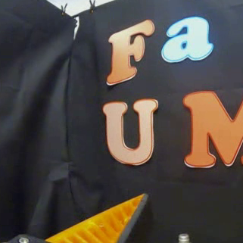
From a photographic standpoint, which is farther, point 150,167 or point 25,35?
point 25,35

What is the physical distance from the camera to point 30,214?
117.1 centimetres

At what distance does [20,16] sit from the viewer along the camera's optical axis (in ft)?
4.185

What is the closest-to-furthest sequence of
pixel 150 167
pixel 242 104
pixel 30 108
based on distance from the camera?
pixel 242 104 < pixel 150 167 < pixel 30 108

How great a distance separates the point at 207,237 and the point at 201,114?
0.562 metres

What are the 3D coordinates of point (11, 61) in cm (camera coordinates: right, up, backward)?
(-63.6, 33.4, -124.1)

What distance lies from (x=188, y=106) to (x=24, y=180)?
3.032 ft

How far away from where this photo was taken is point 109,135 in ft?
3.976

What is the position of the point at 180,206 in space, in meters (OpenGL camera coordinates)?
(0.209, -0.391, -0.924)

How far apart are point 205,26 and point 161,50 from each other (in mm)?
236

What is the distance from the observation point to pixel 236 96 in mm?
822

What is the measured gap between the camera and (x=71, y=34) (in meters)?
1.602

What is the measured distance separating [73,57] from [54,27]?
0.274 meters

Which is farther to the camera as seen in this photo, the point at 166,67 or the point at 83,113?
the point at 83,113

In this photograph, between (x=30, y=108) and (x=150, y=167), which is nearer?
(x=150, y=167)

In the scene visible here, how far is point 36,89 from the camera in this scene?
133.4 cm

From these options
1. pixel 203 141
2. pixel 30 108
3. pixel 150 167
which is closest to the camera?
pixel 203 141

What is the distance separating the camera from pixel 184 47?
3.297 feet

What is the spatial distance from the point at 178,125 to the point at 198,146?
128 millimetres

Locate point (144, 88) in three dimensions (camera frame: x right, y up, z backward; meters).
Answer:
(0.103, 0.171, -1.109)

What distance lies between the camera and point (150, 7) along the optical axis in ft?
3.959

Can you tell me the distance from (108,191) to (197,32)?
3.246 feet

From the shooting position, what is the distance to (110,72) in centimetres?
127.2
